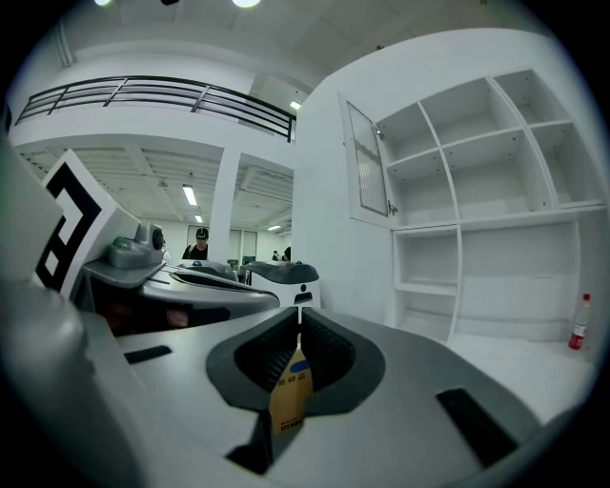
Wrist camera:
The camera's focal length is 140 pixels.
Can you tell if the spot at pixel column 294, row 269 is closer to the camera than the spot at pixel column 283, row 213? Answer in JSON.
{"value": true}

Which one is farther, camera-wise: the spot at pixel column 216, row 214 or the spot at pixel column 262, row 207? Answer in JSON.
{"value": "spot at pixel column 262, row 207"}

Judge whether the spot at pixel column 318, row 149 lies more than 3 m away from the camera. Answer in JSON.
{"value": false}

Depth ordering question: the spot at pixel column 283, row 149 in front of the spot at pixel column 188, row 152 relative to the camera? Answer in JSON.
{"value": false}

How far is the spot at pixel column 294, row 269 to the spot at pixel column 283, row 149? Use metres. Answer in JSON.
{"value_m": 1.80}

